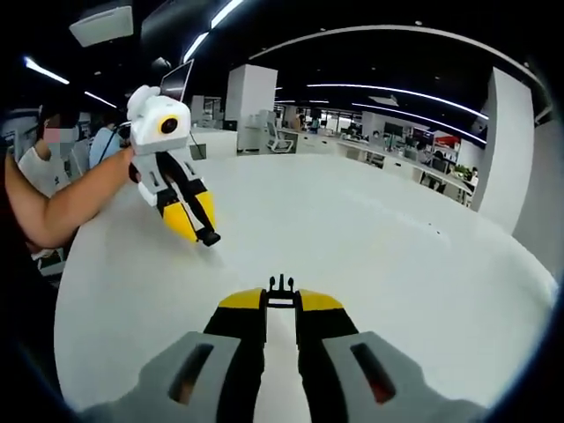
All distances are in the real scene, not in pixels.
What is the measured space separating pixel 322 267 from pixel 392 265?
0.119 meters

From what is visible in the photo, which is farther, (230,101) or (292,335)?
(230,101)

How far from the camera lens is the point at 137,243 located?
206mm

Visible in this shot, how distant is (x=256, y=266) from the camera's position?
0.216 metres

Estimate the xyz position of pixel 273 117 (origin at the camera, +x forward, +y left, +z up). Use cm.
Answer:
(360.3, 15.3, 201.6)

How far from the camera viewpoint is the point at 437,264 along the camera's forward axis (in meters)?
0.244

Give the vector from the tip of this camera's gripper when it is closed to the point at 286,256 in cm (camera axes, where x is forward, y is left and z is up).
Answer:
(11.4, 0.3, -0.2)

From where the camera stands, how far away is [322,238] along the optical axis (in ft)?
0.960

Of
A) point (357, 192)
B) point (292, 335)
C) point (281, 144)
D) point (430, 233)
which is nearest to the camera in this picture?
point (292, 335)

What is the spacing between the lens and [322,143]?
107.84 inches

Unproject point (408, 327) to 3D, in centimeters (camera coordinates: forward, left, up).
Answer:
(13.9, -14.0, -12.6)

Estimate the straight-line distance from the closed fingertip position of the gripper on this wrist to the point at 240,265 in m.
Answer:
0.105

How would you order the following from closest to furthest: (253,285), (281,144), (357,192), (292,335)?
1. (292,335)
2. (253,285)
3. (357,192)
4. (281,144)

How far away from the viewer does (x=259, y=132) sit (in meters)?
4.136

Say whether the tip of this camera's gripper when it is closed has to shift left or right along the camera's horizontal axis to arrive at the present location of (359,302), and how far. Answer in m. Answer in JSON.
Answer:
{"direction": "right", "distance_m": 0.076}

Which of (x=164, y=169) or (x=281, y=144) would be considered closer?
(x=164, y=169)

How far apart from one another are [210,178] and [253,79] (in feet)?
15.826

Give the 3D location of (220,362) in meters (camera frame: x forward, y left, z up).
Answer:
(0.048, 0.021, -0.053)

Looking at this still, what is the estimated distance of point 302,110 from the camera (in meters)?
4.998

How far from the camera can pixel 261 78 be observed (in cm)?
399.8

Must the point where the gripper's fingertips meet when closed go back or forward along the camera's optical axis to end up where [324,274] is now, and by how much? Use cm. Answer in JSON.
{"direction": "forward", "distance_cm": 8.9}

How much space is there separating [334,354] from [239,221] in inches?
10.67

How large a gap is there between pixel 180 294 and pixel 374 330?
0.198m

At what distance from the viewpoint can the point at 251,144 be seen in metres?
4.629

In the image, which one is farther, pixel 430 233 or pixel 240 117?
pixel 240 117

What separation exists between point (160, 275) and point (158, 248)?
0.054m

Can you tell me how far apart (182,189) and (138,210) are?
167mm
